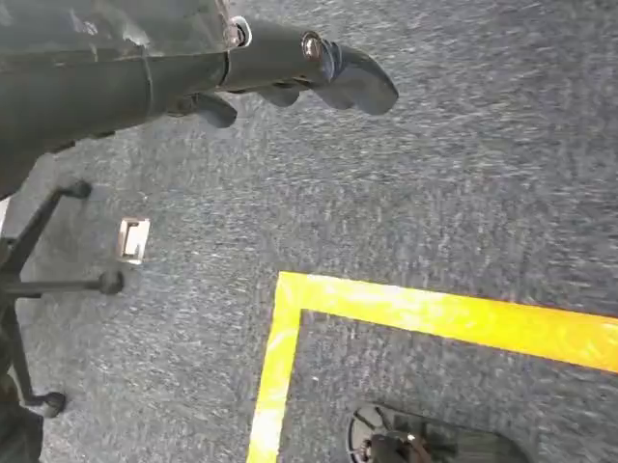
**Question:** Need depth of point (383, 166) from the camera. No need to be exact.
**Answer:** Close to 691 mm.

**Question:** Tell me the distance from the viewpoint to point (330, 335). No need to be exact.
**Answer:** 683 mm from the camera.

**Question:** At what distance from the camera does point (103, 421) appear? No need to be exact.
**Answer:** It's 988 mm away.

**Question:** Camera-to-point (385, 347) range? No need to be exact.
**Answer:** The depth is 624 mm.

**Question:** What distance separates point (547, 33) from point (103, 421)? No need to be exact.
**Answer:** approx 1197 mm

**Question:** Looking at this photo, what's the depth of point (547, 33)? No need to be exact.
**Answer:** Close to 599 mm.

